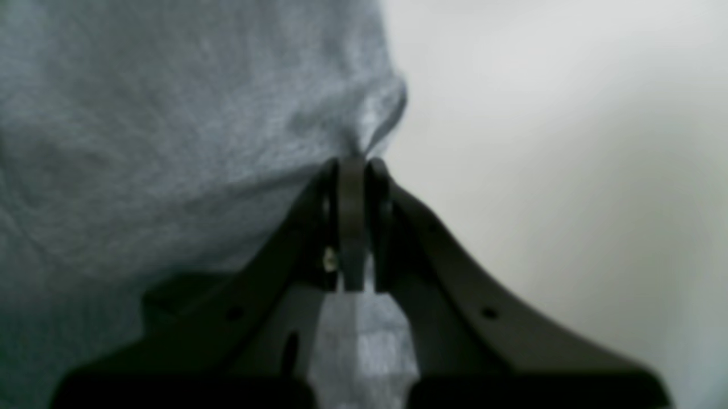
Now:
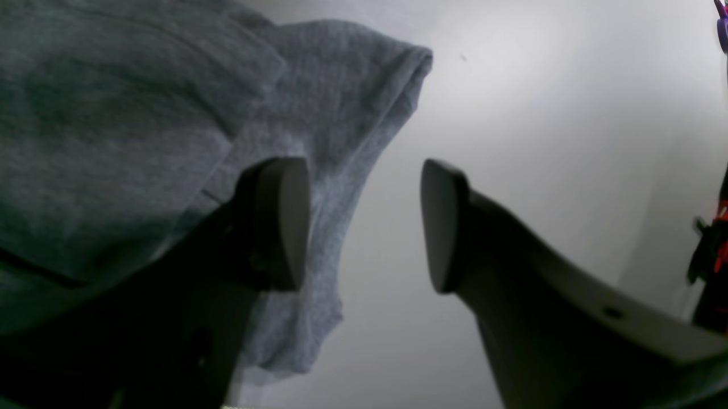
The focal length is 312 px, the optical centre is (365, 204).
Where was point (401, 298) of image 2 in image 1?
out of view
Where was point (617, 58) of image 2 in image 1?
[704, 280]
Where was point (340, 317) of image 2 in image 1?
out of view
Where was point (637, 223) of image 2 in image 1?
out of view
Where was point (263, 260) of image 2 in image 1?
on the gripper
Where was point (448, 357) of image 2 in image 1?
out of view
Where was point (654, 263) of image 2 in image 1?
out of view
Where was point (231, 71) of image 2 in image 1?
out of view
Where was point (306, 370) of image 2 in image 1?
out of view
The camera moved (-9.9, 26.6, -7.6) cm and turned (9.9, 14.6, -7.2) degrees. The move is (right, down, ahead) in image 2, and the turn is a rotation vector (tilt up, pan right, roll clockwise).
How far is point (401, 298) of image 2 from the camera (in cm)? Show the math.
Same point in image 1: out of view, so can't triangulate
Depth by eye ≈ 23.6 cm
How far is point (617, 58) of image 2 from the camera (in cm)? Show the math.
Same point in image 1: (704, 280)
Lens distortion: small
Corrected for the turn = (704, 280) rotated by (-9.9, -14.6, 7.2) degrees = (567, 351)
Parallax in y = 351 - 58 = 293 px
Pixels from centre = 351 - 204 = 147 px
Depth = (focal length · move down - pixels from centre · move ahead) / parallax = (312 · 26.6 - 147 · (-7.6)) / 293 = (8299.2 - (-1117.2)) / 293 = 9416.4 / 293 = 32.1 cm
